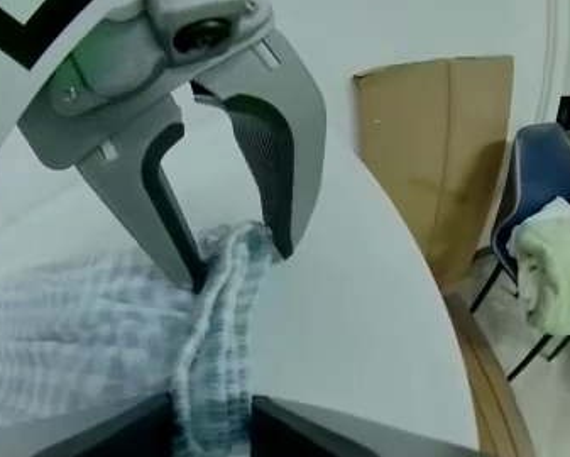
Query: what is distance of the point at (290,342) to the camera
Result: The point at (290,342) sits about 13 cm away.
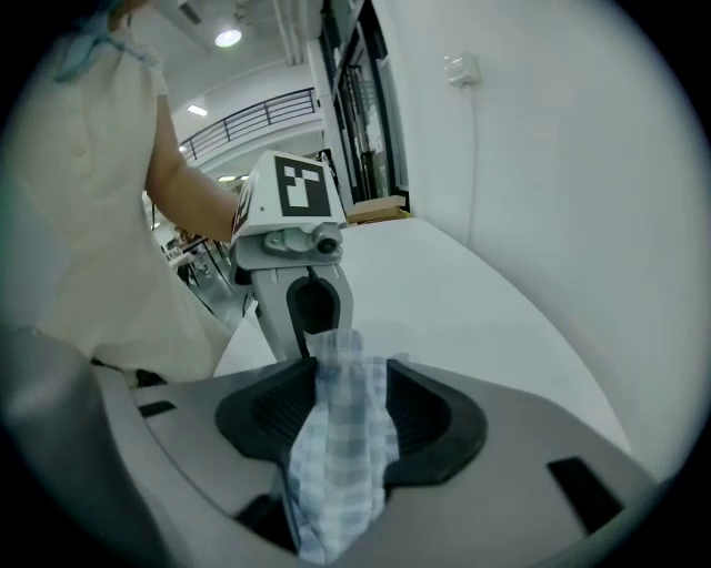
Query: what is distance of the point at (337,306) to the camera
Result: The point at (337,306) sits about 16 cm away.
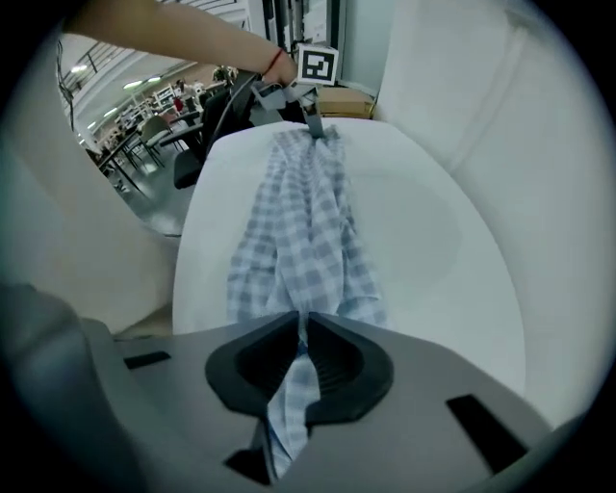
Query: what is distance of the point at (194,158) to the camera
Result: The point at (194,158) sits about 76 cm away.
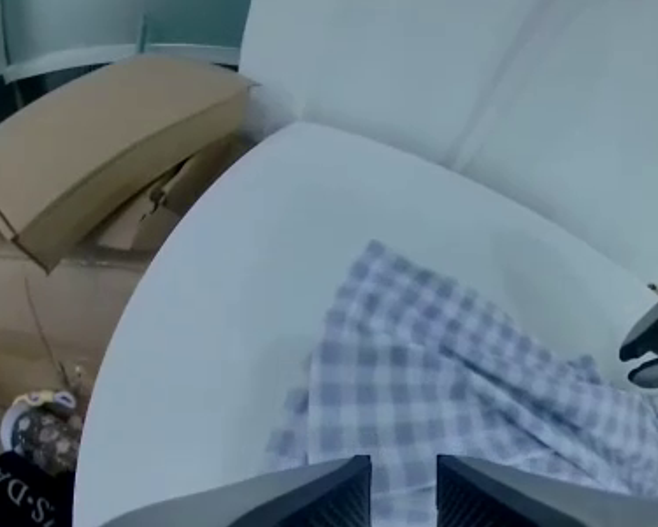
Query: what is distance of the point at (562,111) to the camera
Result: The point at (562,111) sits about 32 cm away.
